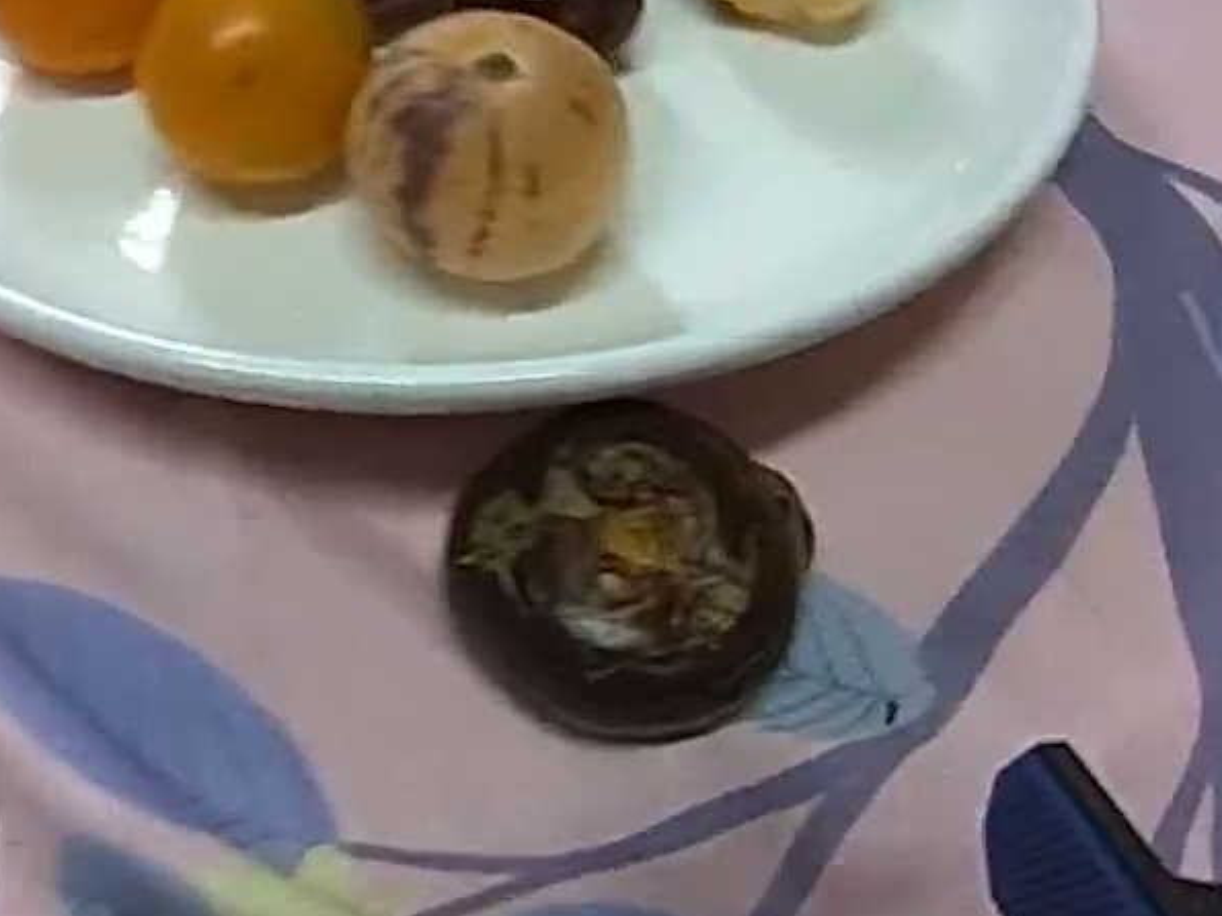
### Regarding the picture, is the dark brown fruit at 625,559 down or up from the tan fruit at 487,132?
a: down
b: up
a: down

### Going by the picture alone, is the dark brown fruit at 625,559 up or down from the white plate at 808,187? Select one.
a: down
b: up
a: down

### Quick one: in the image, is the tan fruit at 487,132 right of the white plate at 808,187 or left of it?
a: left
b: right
a: left

